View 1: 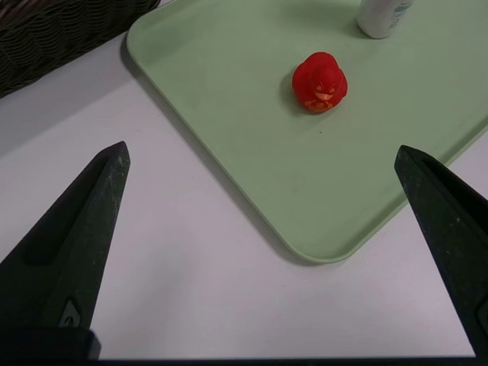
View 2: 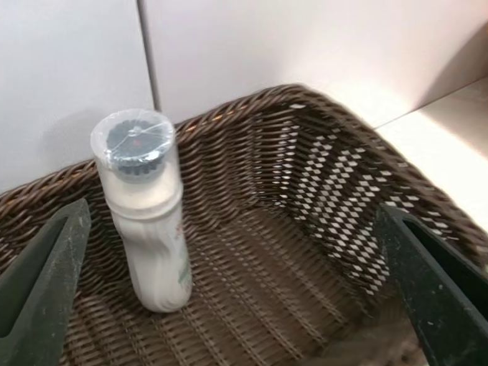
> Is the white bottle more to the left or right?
left
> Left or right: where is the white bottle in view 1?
right
